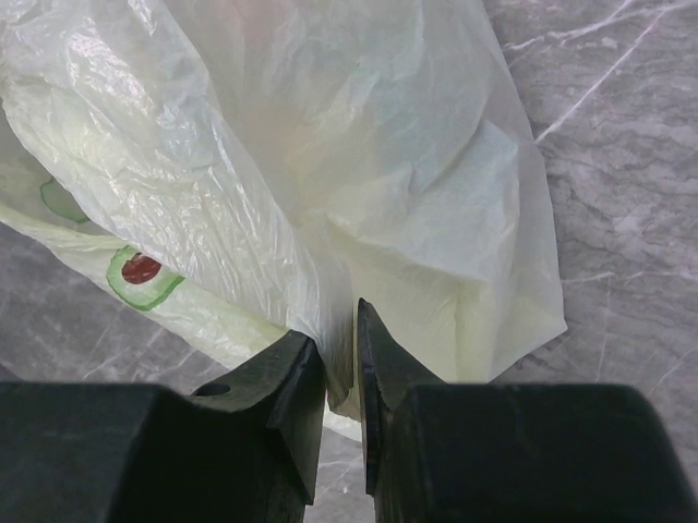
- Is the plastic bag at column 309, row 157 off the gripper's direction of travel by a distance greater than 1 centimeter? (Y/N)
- Y
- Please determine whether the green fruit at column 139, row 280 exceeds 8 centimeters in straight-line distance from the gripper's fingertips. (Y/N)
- Y
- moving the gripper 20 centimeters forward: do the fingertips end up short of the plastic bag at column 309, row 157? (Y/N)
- N
